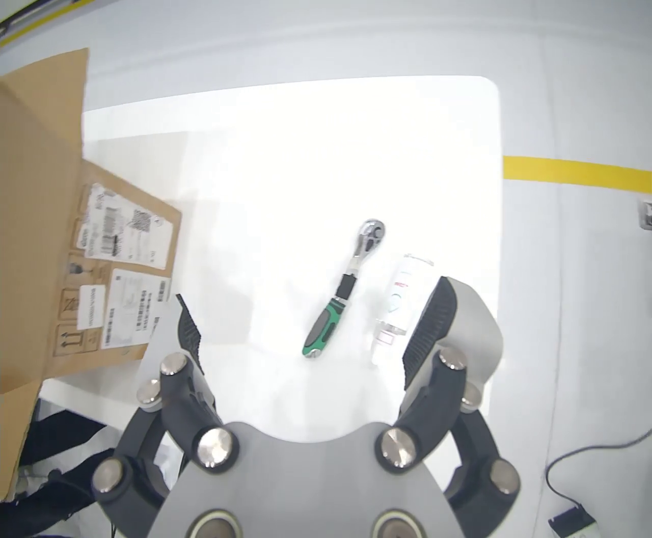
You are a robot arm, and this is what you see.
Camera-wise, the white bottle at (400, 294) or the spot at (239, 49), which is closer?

the white bottle at (400, 294)

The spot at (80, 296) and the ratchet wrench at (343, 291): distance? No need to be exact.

30 centimeters

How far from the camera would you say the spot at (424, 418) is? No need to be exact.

7 centimeters

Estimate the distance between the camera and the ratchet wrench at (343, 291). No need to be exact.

32 centimeters

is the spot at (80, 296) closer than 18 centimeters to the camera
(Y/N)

N

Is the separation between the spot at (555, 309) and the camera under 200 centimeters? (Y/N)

Y

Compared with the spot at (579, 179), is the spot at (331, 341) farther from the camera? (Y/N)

N

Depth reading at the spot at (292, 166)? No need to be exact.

38 centimeters

